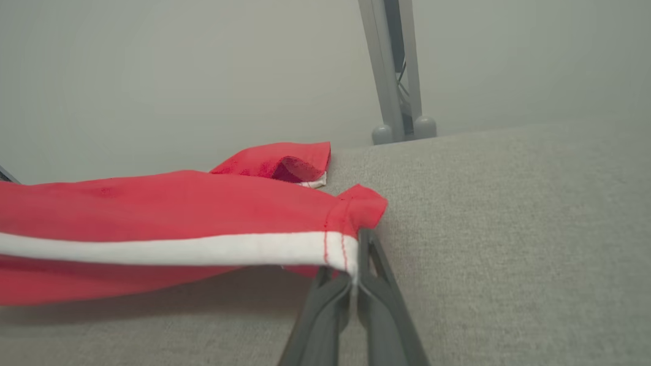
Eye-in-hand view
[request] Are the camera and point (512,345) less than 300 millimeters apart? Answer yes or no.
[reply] yes
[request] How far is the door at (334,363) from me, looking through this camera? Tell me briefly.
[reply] I can't spot any door.
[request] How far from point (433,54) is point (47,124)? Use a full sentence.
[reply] Measured in 3D, the distance from point (47,124) to point (433,54) is 807 millimeters.
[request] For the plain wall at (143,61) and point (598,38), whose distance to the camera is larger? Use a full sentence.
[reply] Seen from the camera, of the plain wall at (143,61) and point (598,38) the further one is the plain wall at (143,61).
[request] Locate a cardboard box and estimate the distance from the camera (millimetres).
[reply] I can't find the cardboard box in this picture.
